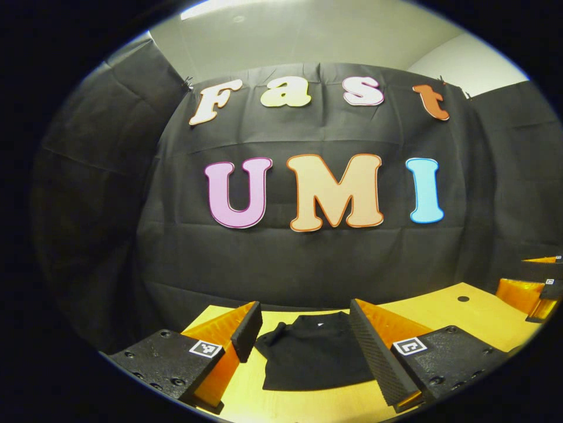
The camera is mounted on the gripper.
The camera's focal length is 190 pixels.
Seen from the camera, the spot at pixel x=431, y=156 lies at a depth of 53.5 centimeters.
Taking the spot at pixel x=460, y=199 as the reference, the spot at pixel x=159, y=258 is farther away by 20.9 centimeters.
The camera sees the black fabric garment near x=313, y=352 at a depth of 30.5 centimeters.
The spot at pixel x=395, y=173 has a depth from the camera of 57.5 centimeters.
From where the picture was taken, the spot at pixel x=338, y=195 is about 59.7 centimeters away.
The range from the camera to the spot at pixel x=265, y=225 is 64.6 centimeters.
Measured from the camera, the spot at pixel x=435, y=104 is 51.0 centimeters away.
